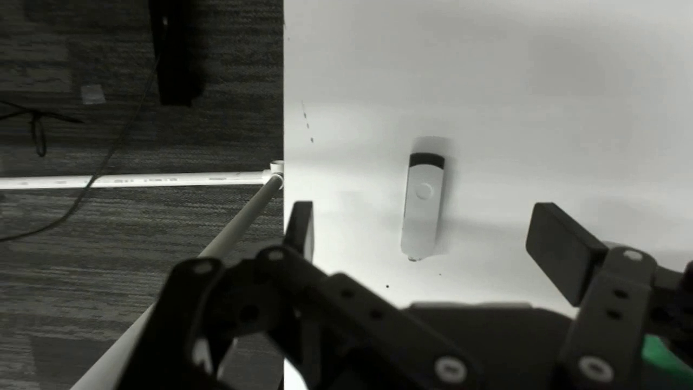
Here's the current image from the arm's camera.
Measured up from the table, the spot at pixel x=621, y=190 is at 0 cm.
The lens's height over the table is 21 cm.
